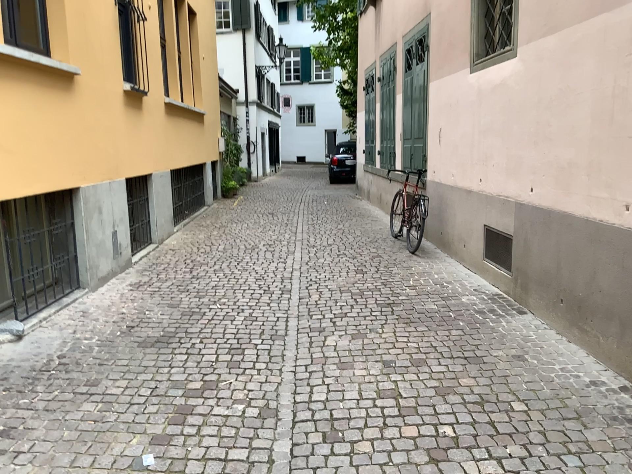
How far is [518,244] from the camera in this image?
14.8 ft

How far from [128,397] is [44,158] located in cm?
233

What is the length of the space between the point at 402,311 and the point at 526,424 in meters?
1.88

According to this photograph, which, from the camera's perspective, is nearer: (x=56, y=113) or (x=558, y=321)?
(x=558, y=321)

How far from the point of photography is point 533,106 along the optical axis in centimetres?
418

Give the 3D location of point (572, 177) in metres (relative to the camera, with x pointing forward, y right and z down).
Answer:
(3.64, 1.82, -0.41)

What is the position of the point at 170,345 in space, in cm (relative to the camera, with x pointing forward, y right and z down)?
(387, -103, 80)

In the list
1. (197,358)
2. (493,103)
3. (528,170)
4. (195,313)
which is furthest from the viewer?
(493,103)

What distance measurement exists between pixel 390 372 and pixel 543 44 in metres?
2.74

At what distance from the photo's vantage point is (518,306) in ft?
14.7

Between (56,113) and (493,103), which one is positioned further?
(493,103)

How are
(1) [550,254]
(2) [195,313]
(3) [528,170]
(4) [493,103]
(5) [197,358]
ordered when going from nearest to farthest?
(5) [197,358]
(1) [550,254]
(3) [528,170]
(2) [195,313]
(4) [493,103]

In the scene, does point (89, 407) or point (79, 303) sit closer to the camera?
point (89, 407)

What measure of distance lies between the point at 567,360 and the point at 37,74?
175 inches

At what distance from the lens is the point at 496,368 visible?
11.0ft

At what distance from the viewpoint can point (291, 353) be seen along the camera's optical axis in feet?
12.3

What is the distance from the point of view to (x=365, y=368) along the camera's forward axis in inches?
137

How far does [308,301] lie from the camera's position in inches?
194

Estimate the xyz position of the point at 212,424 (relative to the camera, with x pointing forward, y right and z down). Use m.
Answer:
(2.81, -0.53, 1.00)

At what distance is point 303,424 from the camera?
282 centimetres

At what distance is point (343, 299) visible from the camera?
16.3 ft

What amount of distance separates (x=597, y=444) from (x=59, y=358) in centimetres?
330

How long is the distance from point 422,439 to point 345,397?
586mm
